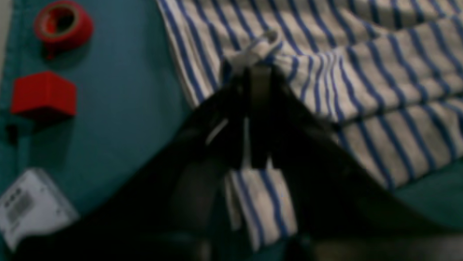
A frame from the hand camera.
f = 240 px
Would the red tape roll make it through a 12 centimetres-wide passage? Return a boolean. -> true
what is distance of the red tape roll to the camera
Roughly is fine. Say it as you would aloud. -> twenty-five centimetres
